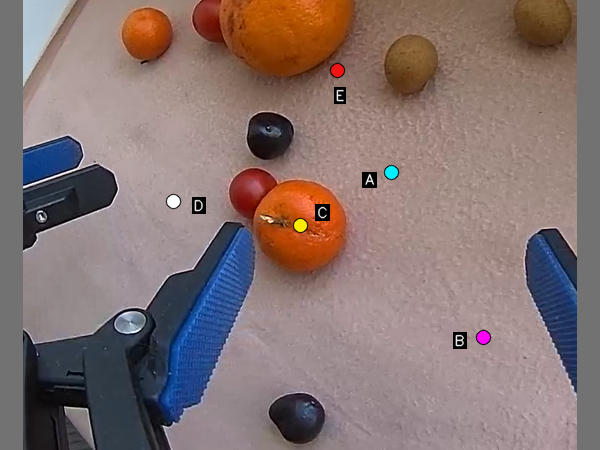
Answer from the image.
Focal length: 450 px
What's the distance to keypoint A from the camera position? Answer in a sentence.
Keypoint A is at a depth of 20.2 centimeters.
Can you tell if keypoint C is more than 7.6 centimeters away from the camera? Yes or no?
Yes
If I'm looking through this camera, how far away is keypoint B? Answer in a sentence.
From the viewpoint of this photo, keypoint B is 17.2 centimeters away.
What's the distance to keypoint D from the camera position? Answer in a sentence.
Keypoint D lies at roughly 25.7 centimeters from the camera.
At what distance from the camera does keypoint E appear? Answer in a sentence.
Keypoint E appears at a camera distance of 22.4 centimeters.
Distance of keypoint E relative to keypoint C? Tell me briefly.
Straight-line distance, keypoint C to keypoint E: 8.9 centimeters.
